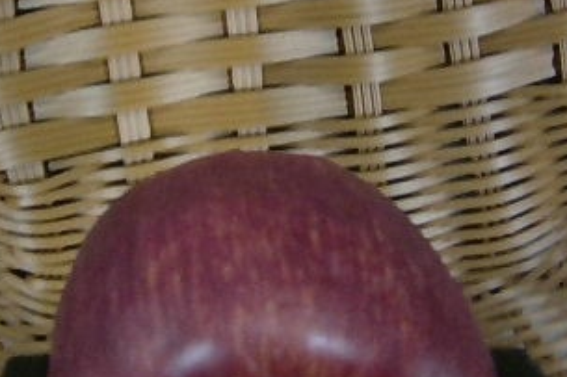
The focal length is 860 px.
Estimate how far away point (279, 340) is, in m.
0.113
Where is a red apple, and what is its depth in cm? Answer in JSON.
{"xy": [272, 353], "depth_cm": 11.2}
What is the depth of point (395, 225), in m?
0.140
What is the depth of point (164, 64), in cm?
23.9
